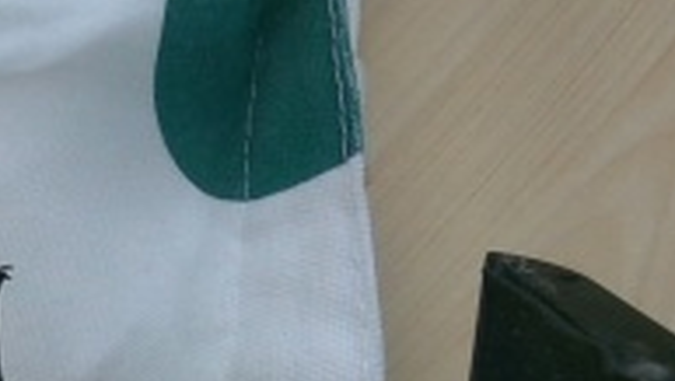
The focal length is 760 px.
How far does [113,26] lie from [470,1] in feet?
0.34

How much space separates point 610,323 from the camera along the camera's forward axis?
8.5cm

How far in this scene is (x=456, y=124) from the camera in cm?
20.1

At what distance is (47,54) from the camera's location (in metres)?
0.19

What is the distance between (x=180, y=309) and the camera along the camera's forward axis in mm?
155

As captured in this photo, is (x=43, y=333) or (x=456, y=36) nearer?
(x=43, y=333)

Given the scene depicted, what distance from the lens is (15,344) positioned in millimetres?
148

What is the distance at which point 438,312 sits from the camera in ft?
0.54

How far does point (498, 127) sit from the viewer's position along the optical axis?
0.665 ft

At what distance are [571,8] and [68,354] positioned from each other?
172 mm

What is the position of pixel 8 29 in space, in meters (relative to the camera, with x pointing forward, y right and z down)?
(0.188, -0.085, -0.043)

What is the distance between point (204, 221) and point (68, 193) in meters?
0.03

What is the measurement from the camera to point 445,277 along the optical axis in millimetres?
170

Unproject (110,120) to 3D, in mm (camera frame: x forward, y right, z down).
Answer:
(179, -55, -17)

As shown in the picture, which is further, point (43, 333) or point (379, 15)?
point (379, 15)

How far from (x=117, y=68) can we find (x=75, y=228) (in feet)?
0.15

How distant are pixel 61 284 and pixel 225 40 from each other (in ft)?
0.24

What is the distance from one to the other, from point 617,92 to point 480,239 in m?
0.07

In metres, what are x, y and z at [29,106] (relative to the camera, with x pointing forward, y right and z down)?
(0.179, -0.076, -0.021)

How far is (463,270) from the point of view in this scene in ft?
0.57
